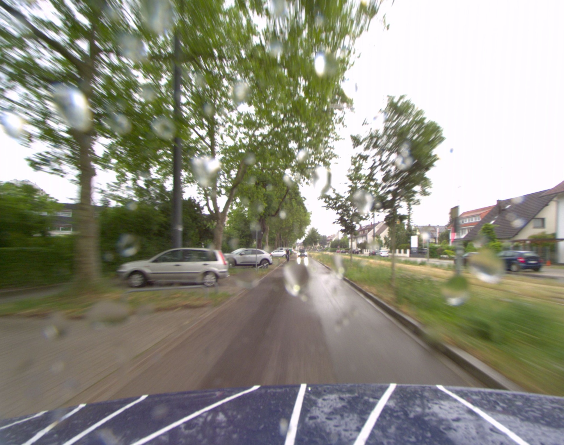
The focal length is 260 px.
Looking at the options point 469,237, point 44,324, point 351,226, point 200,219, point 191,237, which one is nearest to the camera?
point 44,324

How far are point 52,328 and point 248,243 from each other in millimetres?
39615

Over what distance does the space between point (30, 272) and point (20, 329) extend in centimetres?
549

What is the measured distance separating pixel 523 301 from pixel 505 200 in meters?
40.6

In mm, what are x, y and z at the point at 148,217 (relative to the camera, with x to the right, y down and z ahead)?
(-7668, -235, 16275)

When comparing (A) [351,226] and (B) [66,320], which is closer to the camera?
(B) [66,320]

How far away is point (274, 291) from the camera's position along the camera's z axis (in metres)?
10.2

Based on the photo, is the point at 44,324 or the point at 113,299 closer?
the point at 44,324

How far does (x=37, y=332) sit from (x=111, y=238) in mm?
9566

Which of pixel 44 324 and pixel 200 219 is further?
pixel 200 219

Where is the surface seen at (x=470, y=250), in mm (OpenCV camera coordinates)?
(22407, 3240, 29335)

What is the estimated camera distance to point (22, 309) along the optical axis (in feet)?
21.5

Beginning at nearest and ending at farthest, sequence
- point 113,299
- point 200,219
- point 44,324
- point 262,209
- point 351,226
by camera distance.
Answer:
1. point 44,324
2. point 113,299
3. point 351,226
4. point 262,209
5. point 200,219

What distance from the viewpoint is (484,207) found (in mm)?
68031

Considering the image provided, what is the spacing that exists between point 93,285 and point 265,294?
5.17m

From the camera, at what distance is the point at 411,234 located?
53.9m

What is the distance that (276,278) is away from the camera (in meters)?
15.3

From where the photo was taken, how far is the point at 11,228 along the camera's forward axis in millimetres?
10574

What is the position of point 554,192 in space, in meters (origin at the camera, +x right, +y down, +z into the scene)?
(26.34, -2.92, 23.79)

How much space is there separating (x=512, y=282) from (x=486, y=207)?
71.4 m

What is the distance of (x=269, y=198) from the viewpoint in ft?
87.9

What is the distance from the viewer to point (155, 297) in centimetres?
820

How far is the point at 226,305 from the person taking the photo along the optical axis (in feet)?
25.6
